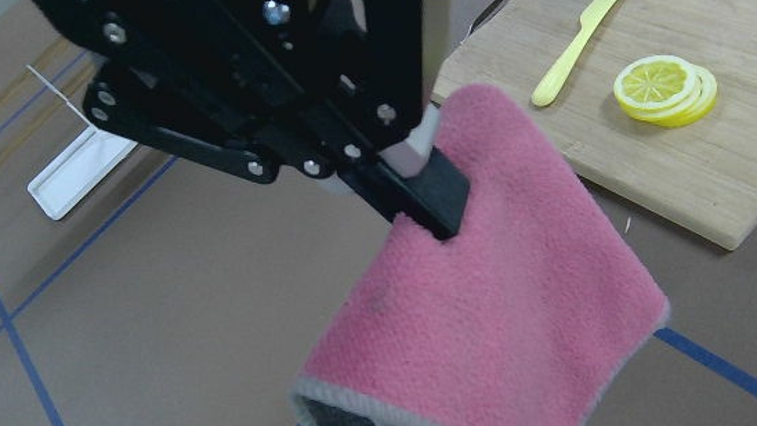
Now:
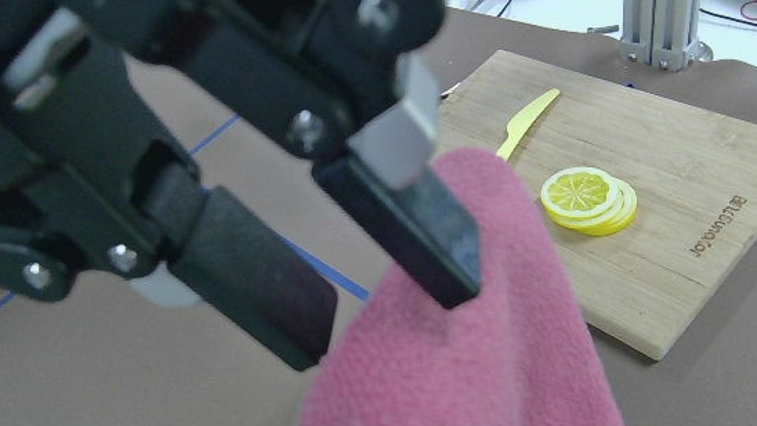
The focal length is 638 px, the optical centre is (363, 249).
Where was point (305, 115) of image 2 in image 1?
moved
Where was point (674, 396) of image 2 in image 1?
[747, 284]
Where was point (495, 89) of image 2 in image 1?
out of view
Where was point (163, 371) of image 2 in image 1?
[255, 277]
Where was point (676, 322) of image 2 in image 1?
[752, 211]
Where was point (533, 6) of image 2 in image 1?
out of view
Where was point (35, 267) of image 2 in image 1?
moved
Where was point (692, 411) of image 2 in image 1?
out of view
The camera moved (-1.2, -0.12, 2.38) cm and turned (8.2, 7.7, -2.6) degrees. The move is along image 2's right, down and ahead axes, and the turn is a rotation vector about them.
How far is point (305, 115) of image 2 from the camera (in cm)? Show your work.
In image 1: it moved, so can't triangulate
Depth by eye ~ 9.7 cm
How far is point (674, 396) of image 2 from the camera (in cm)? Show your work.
In image 1: (747, 284)
Lens distortion: small
Corrected for the turn = (747, 284) rotated by (-8.2, -7.7, 2.6) degrees = (640, 386)
Parallax in x = 640 - 674 = -34 px
Pixels from centre = 640 - 363 = 277 px
Depth = (focal length * move right - pixels from centre * move ahead) / parallax = (638 * (-1.2) - 277 * 2.38) / (-34) = (-765.6 - 659.26) / (-34) = -1424.86 / (-34) = 41.9 cm
